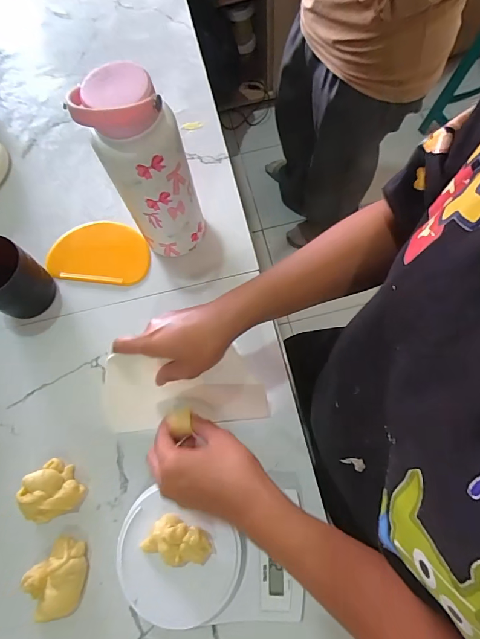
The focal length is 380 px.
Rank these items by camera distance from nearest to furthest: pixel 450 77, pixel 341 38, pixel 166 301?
1. pixel 166 301
2. pixel 341 38
3. pixel 450 77

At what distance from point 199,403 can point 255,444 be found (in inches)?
3.23

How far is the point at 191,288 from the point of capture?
526mm

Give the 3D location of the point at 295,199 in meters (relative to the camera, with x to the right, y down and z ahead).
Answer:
(0.224, -0.481, 1.513)

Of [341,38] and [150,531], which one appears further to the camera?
[341,38]

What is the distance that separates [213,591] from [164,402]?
0.196m

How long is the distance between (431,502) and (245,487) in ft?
0.559

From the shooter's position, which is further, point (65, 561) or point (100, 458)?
point (100, 458)

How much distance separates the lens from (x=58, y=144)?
634 mm

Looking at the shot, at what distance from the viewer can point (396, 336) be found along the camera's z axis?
0.733ft

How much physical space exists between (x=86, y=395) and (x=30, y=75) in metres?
0.619

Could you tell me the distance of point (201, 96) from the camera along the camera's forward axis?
2.113ft

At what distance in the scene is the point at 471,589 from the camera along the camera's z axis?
6.01 inches

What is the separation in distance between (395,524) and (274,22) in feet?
6.259

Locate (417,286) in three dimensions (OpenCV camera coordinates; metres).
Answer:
(0.096, -0.018, 0.205)

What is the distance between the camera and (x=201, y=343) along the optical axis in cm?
36.3

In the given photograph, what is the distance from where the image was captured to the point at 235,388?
428 mm

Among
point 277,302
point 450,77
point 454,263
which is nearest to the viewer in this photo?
point 454,263

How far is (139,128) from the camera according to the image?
13.67 inches

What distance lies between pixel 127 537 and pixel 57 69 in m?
0.783

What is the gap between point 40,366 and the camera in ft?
1.644

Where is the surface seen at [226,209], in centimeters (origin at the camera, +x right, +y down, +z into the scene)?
(-2.0, -16.6, 56.9)
